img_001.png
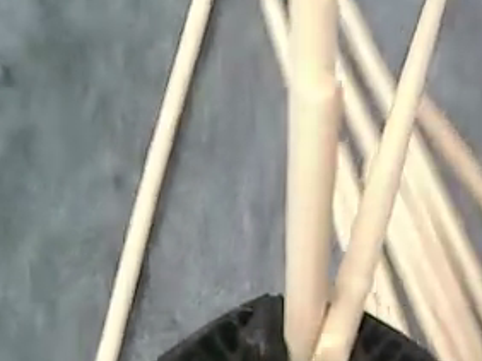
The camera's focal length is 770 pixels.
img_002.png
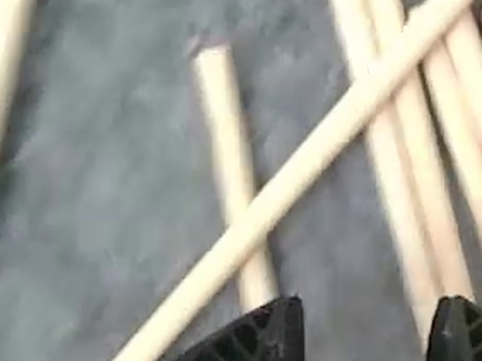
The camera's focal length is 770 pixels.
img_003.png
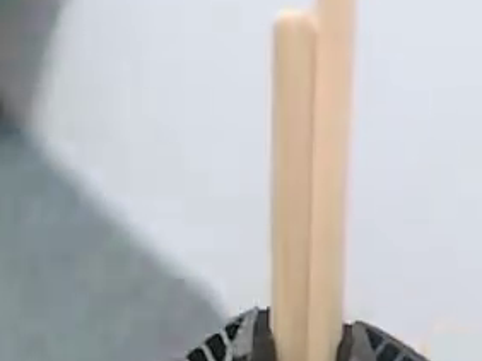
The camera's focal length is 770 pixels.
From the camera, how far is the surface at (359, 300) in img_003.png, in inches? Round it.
around 19 inches
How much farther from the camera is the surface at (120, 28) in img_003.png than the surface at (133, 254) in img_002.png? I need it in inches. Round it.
16 inches
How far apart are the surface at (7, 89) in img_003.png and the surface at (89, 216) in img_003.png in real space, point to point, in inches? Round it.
around 5 inches
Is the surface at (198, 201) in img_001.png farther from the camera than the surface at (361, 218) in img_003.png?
nope
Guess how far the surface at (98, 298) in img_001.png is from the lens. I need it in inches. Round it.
around 10 inches
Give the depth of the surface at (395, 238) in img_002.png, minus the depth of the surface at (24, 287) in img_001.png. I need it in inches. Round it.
-4 inches
